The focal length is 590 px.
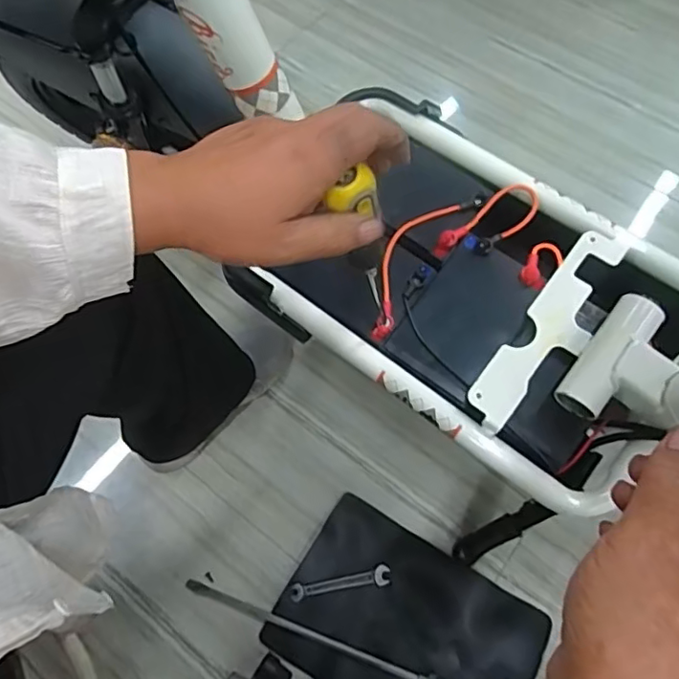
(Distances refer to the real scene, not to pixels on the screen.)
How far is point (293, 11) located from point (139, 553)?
1.03 m

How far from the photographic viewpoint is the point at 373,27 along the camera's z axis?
3.678ft

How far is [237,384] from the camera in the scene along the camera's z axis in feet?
2.42

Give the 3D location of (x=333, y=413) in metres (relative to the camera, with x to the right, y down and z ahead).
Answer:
(-0.008, 0.101, 0.800)

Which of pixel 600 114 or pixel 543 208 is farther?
pixel 600 114

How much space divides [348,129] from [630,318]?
1.102 ft

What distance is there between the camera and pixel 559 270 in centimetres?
55.3

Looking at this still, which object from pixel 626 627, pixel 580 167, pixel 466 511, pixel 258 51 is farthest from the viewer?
pixel 580 167

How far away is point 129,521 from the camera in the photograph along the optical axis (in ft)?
2.43

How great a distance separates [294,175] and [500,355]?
30.3cm

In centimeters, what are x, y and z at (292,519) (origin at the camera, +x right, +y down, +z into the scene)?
(-6.0, 22.8, 74.0)

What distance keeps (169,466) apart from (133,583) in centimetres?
14.4

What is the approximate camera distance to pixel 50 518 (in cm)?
45.3

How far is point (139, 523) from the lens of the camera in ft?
2.43

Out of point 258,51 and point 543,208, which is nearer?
point 258,51

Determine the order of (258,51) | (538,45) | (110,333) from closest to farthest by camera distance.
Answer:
(110,333) < (258,51) < (538,45)

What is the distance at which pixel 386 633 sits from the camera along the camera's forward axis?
2.239ft

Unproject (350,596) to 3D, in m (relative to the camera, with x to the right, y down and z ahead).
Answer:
(0.013, 0.307, 0.700)

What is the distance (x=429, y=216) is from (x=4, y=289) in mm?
416

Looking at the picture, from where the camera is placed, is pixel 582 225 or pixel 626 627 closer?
pixel 626 627

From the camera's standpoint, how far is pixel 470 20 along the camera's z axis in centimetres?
116.8

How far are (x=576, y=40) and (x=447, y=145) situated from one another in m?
0.72

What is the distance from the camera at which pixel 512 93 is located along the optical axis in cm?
109.0
